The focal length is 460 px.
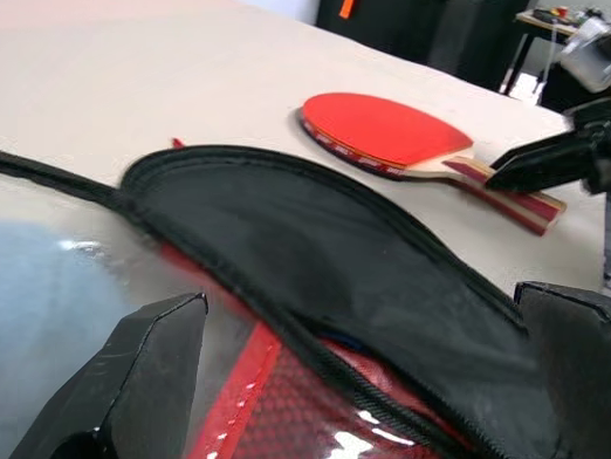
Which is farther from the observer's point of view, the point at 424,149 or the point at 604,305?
the point at 424,149

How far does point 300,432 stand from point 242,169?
186mm

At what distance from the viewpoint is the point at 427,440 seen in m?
0.165

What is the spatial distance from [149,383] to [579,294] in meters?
0.076

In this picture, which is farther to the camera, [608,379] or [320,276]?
[320,276]

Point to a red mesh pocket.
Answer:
(329, 437)

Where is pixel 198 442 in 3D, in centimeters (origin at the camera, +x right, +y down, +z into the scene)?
(-3.4, 6.8, 14.3)

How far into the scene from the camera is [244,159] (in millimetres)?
309

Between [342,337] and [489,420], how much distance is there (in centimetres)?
6.7

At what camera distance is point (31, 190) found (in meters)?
0.222

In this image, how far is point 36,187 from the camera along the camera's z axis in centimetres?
22.4

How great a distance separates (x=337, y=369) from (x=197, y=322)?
0.281ft

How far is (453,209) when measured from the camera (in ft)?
1.106

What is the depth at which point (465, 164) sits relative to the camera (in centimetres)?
37.7

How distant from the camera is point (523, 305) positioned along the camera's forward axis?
0.330 ft

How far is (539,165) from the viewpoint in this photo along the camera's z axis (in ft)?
1.101

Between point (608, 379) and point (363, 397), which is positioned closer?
point (608, 379)

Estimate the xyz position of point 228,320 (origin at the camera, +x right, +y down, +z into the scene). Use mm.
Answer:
(-33, 39, 196)
